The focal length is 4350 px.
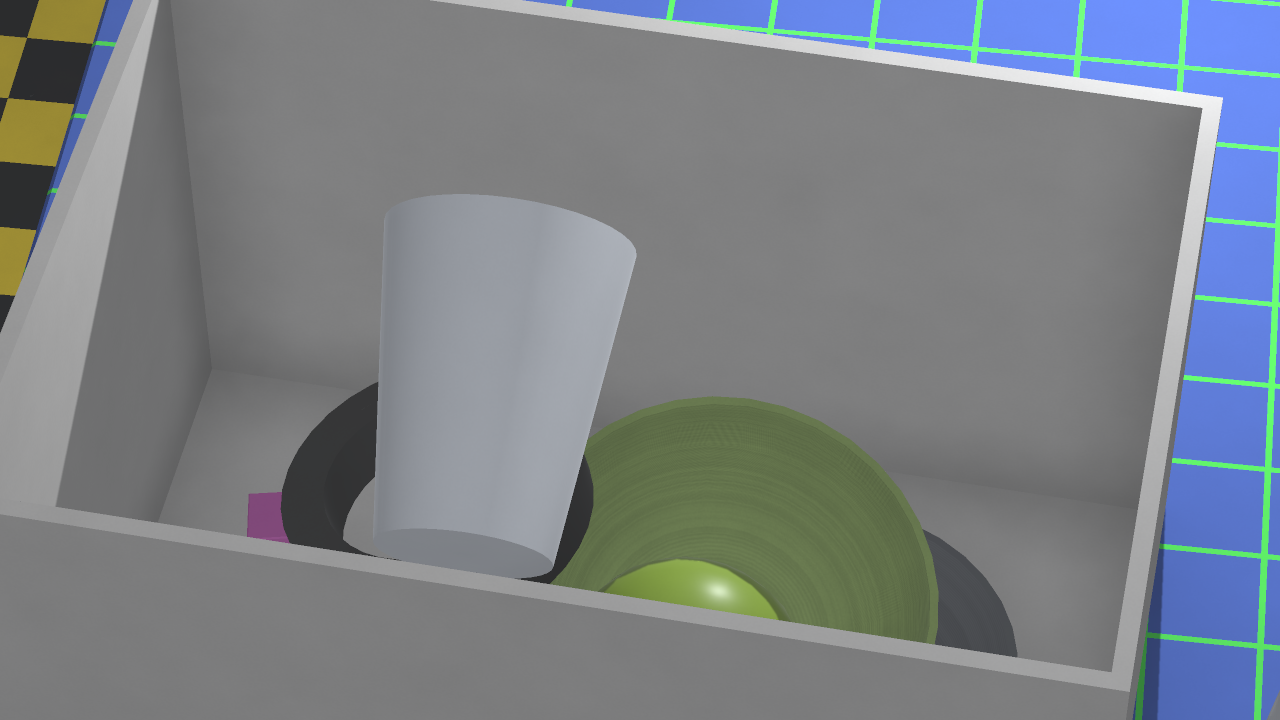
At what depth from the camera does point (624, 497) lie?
1.568 metres

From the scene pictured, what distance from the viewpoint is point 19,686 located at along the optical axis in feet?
4.724

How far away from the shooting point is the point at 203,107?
5.216 feet

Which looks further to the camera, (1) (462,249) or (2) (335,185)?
(2) (335,185)

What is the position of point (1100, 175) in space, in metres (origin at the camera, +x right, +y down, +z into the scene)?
(0.161, -0.065, 1.524)

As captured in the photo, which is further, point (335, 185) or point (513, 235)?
point (335, 185)

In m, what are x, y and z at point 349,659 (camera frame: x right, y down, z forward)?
(-0.093, 0.096, 1.392)

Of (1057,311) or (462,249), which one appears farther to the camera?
(1057,311)

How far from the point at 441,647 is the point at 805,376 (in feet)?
0.978

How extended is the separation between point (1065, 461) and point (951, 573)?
0.071m

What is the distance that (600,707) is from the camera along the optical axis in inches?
54.50

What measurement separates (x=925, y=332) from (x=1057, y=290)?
0.057 meters

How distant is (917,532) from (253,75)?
0.291m

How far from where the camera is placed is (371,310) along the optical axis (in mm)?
1656

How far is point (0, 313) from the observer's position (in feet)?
8.641

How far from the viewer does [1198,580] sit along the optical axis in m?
1.634

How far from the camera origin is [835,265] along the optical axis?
1.586 m

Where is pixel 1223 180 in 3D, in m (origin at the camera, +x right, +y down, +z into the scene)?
(0.238, -0.073, 1.772)

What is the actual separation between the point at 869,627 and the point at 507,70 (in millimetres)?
238

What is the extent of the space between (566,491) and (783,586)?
0.157 m

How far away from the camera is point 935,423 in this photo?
5.379 ft
